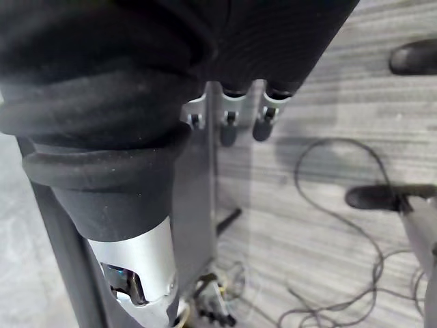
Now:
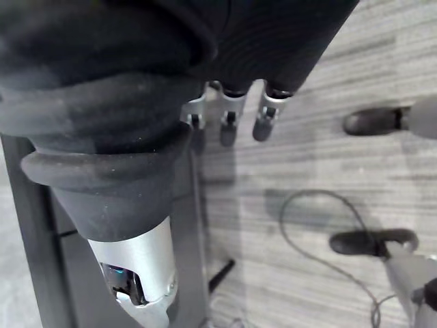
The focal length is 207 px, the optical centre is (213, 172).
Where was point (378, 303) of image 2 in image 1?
[384, 257]
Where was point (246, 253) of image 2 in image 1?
[254, 203]
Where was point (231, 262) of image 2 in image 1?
[238, 210]
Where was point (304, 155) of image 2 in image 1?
[334, 97]
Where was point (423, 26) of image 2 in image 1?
out of view
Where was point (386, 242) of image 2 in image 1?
[409, 197]
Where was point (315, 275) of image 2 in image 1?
[324, 226]
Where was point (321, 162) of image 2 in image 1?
[354, 107]
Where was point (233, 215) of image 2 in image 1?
[245, 164]
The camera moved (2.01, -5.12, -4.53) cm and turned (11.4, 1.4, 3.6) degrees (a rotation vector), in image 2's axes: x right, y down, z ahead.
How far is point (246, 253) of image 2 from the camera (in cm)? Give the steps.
Match in image 1: (254, 203)
Lens distortion: small
Corrected for the turn = (254, 203) rotated by (-11.4, -1.4, -3.6) degrees = (254, 244)
Disparity in y = 244 - 253 = -9 px, too small to triangulate
Estimated depth ~ 78.9 cm
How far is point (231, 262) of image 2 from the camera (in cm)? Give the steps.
Match in image 1: (238, 210)
Lens distortion: small
Corrected for the turn = (238, 210) rotated by (-11.4, -1.4, -3.6) degrees = (238, 253)
Disparity in y = 253 - 262 = -9 px, too small to triangulate
Estimated depth ~ 82.0 cm
